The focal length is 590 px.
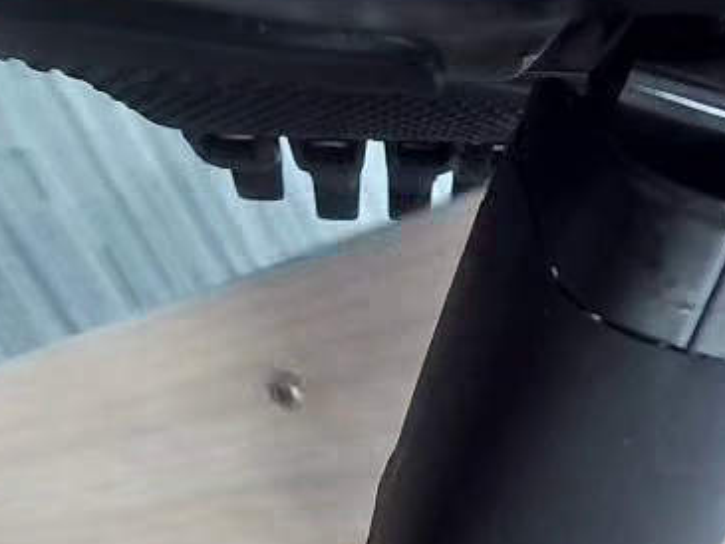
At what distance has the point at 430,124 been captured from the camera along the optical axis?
7.8 cm

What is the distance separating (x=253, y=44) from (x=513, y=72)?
0.074ft

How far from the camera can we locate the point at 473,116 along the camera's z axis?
7.3 centimetres

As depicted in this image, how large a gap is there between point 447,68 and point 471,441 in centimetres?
3.3

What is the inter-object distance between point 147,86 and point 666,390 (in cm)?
6.6

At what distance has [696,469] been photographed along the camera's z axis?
4.5cm

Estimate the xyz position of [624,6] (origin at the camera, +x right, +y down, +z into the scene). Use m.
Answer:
(0.020, -0.020, 0.045)

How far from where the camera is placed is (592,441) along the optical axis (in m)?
0.046

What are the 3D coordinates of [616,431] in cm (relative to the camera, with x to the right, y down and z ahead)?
(2.1, 1.3, 4.5)

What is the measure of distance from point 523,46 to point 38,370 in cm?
16.9

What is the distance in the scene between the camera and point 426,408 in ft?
0.189

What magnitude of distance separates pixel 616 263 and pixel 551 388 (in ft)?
0.038

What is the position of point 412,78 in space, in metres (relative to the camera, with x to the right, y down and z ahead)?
(0.005, -0.018, 0.056)

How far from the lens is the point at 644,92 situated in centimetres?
4.6

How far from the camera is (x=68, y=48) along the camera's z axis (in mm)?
58

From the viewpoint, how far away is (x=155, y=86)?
0.246 ft

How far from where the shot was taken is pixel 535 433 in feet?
0.157

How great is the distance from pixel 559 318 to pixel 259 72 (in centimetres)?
3.6
